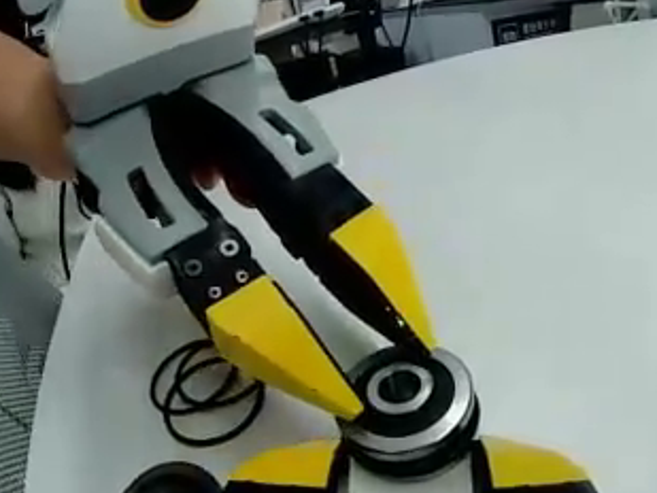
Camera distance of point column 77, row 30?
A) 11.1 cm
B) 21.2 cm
A) 11.1 cm

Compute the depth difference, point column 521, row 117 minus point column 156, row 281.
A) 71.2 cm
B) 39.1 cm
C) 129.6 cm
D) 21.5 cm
D) 21.5 cm

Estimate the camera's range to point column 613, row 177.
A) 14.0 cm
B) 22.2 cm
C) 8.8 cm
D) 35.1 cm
B) 22.2 cm

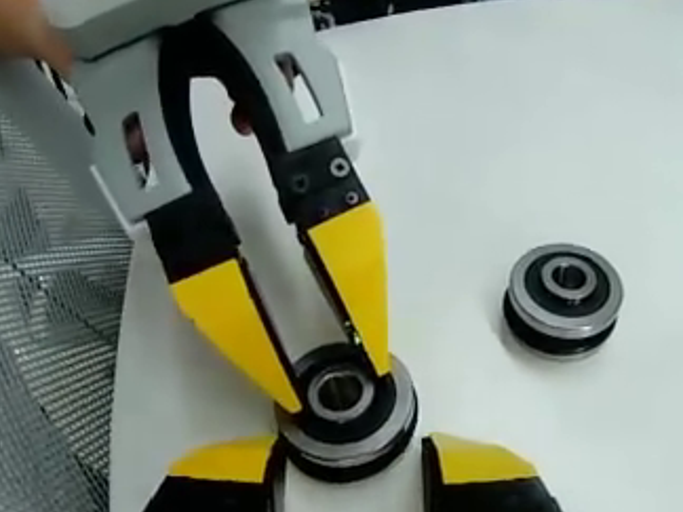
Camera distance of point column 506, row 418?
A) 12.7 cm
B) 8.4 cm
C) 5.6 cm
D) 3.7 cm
A) 12.7 cm

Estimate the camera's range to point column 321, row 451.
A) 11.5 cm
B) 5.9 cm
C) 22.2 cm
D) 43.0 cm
A) 11.5 cm

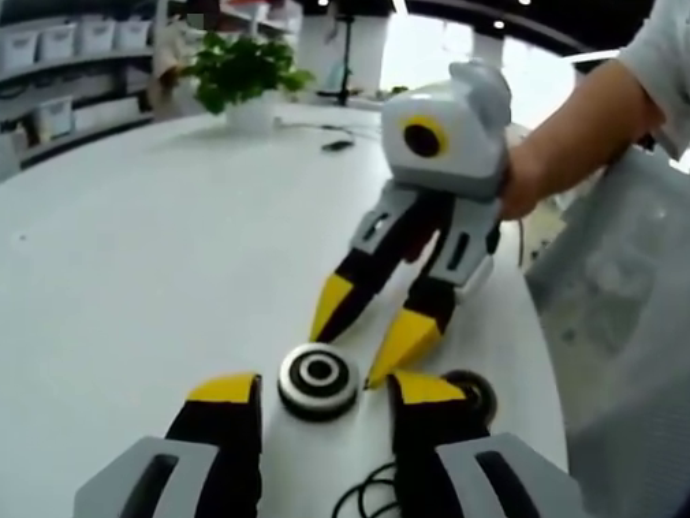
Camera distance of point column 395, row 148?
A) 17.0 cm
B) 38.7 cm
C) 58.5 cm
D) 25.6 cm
A) 17.0 cm

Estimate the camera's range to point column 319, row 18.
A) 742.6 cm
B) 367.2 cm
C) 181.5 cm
B) 367.2 cm

